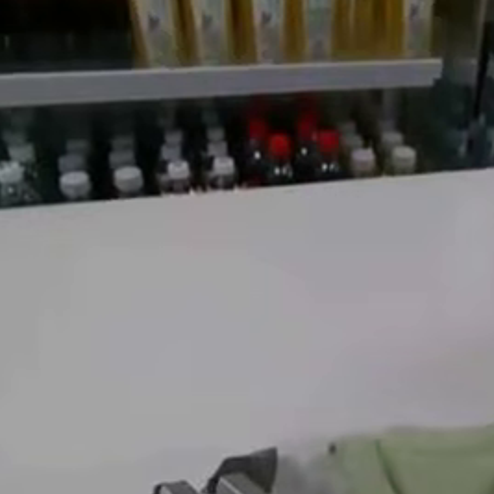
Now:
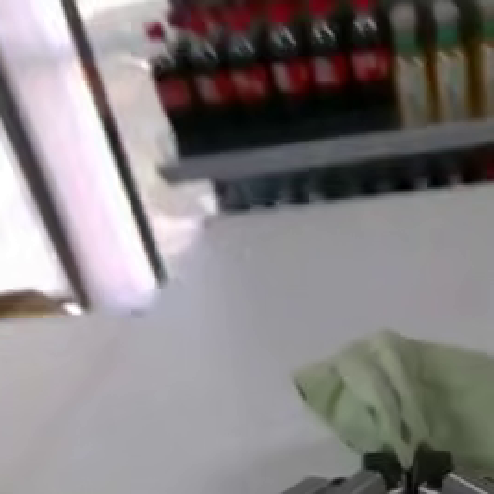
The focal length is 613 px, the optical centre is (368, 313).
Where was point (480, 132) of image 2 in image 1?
[247, 79]
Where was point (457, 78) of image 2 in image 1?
[217, 4]
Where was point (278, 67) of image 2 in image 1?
out of view
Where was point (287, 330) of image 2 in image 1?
out of view
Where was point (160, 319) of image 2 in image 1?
out of view
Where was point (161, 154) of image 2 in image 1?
out of view
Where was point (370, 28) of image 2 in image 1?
out of view
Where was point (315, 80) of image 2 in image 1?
out of view
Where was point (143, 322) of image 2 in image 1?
out of view
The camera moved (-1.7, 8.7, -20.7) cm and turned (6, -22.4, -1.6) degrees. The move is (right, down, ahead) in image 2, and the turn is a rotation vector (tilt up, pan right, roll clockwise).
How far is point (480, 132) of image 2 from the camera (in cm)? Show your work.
In image 1: (247, 79)
Lens distortion: small
Without the rotation = (247, 79) rotated by (-6, 22.4, 1.6) degrees = (495, 150)
Disparity in y = 150 - 132 = 18 px
Pixels from centre = 150 - 313 = -163 px
Depth = (focal length * move down - pixels from centre * move ahead) / disparity = (613 * 8.7 - (-163) * (-20.7)) / 18 = (5333.1 - 3374.1) / 18 = 1959 / 18 = 108.8 cm
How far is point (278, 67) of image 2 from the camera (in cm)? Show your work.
In image 1: out of view, so can't triangulate
Estimated depth: about 106.2 cm
